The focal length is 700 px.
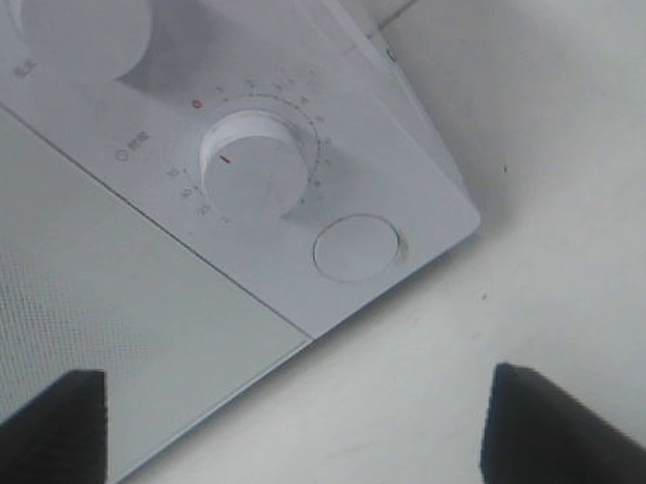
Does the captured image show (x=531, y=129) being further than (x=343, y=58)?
Yes

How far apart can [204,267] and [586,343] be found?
0.143 metres

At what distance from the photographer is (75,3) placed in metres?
0.194

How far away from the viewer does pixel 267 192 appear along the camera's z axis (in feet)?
0.793

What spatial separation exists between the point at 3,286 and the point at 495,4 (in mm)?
308

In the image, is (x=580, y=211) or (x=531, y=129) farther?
(x=531, y=129)

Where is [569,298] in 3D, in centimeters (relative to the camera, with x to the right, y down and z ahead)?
(9.0, 2.1, 26.2)

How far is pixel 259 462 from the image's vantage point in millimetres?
318

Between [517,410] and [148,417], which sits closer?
[517,410]

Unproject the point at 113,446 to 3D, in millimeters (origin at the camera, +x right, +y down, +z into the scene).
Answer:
(-101, 99, 337)

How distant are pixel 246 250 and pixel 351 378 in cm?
7.9

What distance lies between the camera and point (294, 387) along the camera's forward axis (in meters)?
0.331

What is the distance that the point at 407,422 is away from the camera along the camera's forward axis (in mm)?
277

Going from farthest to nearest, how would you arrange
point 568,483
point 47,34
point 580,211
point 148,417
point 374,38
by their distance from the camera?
point 374,38
point 148,417
point 580,211
point 47,34
point 568,483

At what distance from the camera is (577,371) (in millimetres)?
243

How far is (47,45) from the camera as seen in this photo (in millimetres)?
200

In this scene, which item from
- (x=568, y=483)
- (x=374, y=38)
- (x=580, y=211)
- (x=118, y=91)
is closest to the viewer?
(x=568, y=483)

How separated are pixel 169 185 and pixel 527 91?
0.190 m

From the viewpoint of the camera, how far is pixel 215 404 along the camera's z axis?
1.083 ft

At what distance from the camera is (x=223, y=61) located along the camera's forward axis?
227 mm

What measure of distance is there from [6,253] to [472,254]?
0.189m

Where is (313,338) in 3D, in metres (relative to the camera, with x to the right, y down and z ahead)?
(-0.004, 0.043, 0.312)

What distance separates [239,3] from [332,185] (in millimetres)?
76
